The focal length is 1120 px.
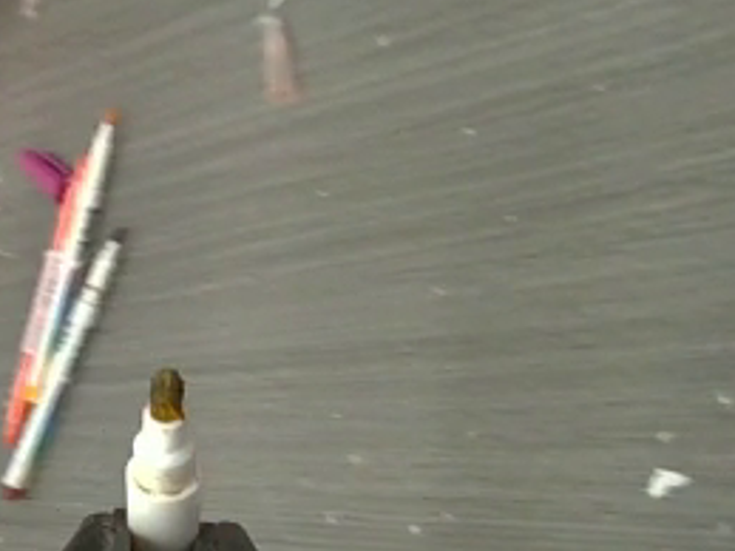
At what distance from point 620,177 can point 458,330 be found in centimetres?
6.7

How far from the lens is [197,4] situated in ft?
1.574

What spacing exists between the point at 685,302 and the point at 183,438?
0.231m

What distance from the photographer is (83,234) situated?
48.7cm

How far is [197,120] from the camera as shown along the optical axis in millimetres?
465

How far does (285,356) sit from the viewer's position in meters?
0.410

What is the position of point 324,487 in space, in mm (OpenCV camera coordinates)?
(-15, 74, 387)

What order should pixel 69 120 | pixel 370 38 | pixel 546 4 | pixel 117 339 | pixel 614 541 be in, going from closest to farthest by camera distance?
1. pixel 614 541
2. pixel 546 4
3. pixel 370 38
4. pixel 117 339
5. pixel 69 120

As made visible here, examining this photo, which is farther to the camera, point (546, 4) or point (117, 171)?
point (117, 171)

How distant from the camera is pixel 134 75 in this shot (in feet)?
1.624

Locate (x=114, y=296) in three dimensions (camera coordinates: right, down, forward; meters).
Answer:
(-0.109, 0.009, 0.475)

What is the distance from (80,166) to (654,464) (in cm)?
28.7

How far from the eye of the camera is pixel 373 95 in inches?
16.18

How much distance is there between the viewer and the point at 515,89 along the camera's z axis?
376 millimetres

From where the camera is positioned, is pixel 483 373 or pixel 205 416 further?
pixel 205 416

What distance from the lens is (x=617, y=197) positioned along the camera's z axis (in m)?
0.347

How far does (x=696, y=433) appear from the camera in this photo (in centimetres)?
31.7

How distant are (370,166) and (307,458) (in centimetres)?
10.5

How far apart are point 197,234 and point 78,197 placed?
0.072m

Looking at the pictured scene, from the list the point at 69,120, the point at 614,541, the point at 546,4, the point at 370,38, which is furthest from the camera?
the point at 69,120

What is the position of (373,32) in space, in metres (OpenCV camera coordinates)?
(0.001, -0.086, 0.417)

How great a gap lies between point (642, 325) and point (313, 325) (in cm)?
12.1

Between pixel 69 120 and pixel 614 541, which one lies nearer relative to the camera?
pixel 614 541
